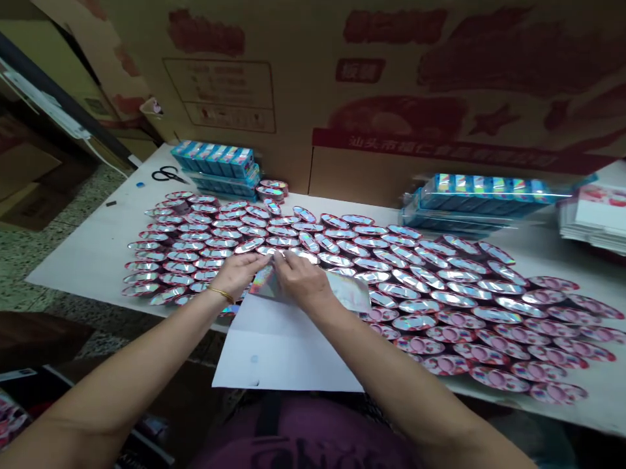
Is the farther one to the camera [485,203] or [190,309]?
[485,203]

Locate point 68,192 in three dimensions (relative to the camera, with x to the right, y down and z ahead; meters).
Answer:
(-2.173, -0.497, 1.564)

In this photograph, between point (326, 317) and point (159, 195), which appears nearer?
point (326, 317)

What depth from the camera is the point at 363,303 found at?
16.74 inches

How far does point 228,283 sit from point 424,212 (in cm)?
50.4

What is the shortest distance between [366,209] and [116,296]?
81.8cm

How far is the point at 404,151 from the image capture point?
49.8 centimetres

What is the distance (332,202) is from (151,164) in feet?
2.452

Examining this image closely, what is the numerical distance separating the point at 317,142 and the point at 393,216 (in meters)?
0.371

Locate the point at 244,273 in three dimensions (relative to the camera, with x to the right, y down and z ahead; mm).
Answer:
(-100, 74, 285)

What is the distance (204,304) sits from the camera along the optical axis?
247 mm

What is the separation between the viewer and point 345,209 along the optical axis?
0.682 meters

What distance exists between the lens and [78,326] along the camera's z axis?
1.025m

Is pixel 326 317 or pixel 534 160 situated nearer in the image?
pixel 326 317

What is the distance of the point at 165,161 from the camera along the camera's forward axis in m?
0.767

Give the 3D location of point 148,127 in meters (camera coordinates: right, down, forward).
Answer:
(-0.639, -0.553, 0.727)

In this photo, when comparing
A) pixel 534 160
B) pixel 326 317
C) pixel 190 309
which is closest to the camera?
pixel 190 309

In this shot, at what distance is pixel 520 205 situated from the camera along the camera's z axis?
0.504m

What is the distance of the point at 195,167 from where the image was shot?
55.0cm

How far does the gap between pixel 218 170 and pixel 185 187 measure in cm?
27.4

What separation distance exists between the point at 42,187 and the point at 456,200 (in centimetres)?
253.6

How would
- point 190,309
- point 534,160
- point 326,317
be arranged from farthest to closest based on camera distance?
point 534,160, point 326,317, point 190,309

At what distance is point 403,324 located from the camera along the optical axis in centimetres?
44.9
